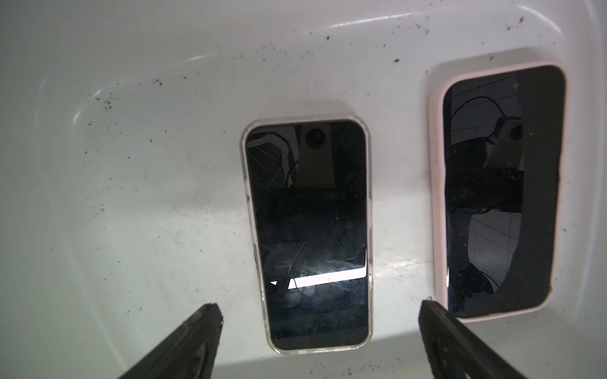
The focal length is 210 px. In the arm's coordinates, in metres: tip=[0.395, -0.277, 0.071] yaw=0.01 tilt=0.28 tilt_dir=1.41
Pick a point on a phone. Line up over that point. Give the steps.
Phone: pixel (306, 157)
Going straight down, the gripper lands at: (307, 255)
Error right in the picture ≈ 0.000 m
Error up in the picture ≈ 0.061 m
Picture right, in the arm's axes = (cos(yaw), sin(yaw)) = (cos(0.01), sin(0.01)) = (1.000, 0.010)
Picture up, in the arm's axes = (-sin(yaw), cos(yaw)) = (-0.010, 1.000)
Move = error right * picture right + error up * picture up = 0.000 * (1.000, 0.010) + 0.061 * (-0.010, 1.000) = (-0.001, 0.061) m
New position = tip + move = (0.395, -0.277) + (-0.001, 0.061) = (0.394, -0.216) m
Distance to move = sqrt((-0.001)^2 + 0.061^2) = 0.061 m
Lined up before the move (within 0.02 m)? 0.061 >= 0.02, so no
